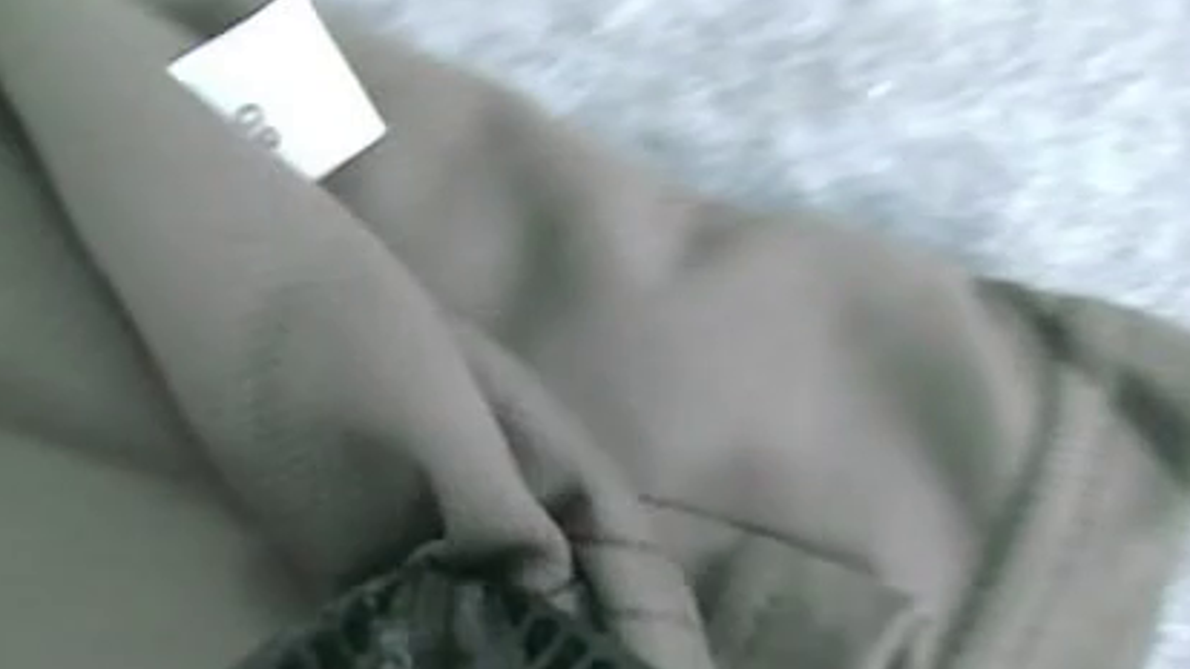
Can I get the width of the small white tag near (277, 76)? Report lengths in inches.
0.5 inches
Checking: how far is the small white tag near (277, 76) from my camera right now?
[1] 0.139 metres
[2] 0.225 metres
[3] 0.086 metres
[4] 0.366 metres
1
